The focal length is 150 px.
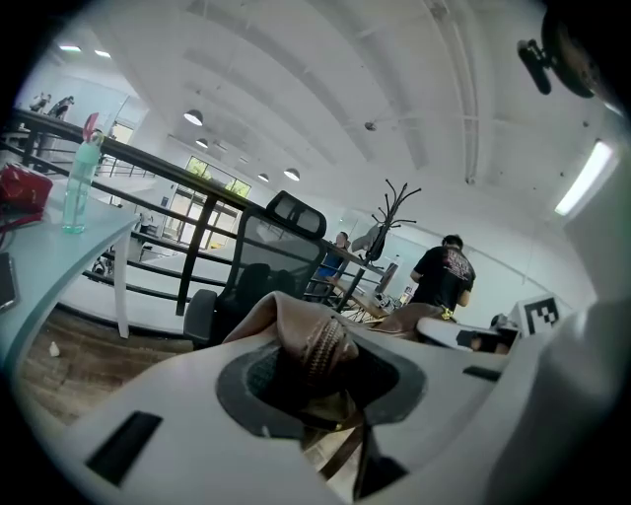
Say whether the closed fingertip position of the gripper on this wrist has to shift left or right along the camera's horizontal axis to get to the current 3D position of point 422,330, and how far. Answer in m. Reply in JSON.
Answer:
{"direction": "right", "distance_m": 0.123}

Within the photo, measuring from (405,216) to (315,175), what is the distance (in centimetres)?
317.6

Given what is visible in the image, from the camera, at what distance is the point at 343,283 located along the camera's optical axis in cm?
143.2

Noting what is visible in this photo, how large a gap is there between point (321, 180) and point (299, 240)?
4554mm

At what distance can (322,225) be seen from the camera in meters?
0.841

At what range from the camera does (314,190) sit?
16.299 feet

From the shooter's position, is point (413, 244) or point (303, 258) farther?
point (413, 244)

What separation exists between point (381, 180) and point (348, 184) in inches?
39.49

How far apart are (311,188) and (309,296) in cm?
443.2

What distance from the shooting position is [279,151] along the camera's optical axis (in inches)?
165.69

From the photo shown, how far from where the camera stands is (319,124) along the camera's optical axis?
3.000 metres

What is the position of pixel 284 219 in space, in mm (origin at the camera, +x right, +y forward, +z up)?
(-172, 765, 172)

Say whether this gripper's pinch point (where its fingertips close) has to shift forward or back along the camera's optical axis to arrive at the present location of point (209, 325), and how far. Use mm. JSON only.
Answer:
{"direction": "forward", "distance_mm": 228}

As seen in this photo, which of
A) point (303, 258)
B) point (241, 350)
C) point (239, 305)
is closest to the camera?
point (241, 350)

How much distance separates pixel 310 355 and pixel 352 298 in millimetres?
1141

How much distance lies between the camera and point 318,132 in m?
3.242

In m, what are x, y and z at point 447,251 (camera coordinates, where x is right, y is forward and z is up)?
(1.092, 1.014, 0.008)

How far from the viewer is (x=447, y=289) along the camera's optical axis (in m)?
0.944

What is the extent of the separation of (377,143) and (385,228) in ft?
9.902

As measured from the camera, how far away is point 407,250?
3849 mm

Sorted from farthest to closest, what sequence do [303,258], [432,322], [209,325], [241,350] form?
[303,258] > [209,325] > [432,322] > [241,350]

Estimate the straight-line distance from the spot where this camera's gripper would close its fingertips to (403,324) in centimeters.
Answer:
13.8

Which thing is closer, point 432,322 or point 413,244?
point 432,322

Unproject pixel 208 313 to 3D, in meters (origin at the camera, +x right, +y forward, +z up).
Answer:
(-0.334, 0.380, -0.189)

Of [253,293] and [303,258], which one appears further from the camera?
[303,258]

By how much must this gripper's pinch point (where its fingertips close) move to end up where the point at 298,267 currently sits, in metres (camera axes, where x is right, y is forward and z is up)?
(-0.114, 0.725, -0.037)

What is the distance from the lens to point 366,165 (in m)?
3.714
